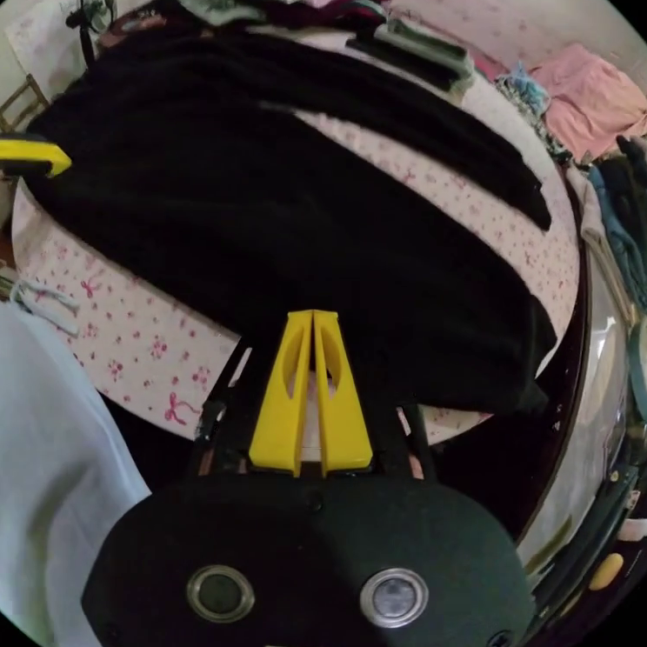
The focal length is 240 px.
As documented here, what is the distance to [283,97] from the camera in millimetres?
233

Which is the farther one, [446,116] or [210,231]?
[446,116]

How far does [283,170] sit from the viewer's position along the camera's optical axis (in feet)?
0.722

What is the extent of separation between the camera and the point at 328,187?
22.4 cm

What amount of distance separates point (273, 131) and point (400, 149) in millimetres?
168

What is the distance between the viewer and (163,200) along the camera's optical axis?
7.57 inches

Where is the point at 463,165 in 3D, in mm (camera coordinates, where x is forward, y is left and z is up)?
(272, -206, 222)

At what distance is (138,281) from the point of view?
18.7cm

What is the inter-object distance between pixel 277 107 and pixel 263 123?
0.140ft

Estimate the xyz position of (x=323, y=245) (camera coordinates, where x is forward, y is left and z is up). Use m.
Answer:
(0.206, -0.001, 0.068)

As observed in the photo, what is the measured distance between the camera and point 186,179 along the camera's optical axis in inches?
7.93

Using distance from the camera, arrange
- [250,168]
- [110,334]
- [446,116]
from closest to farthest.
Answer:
[110,334] < [250,168] < [446,116]

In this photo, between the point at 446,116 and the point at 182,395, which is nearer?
the point at 182,395

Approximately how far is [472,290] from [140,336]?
32.8 centimetres

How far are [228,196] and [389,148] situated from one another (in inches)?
8.59

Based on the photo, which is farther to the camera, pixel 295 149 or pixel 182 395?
pixel 295 149

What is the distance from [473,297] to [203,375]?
0.271 meters

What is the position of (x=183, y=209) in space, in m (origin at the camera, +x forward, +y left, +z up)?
(0.192, 0.132, 0.108)

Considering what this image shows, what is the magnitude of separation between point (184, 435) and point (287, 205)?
227 mm

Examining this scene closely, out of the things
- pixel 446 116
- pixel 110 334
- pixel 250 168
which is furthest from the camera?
pixel 446 116

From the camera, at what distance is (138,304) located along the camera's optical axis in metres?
0.184

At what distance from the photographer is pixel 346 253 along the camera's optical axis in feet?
0.691

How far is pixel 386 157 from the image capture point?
0.260 m
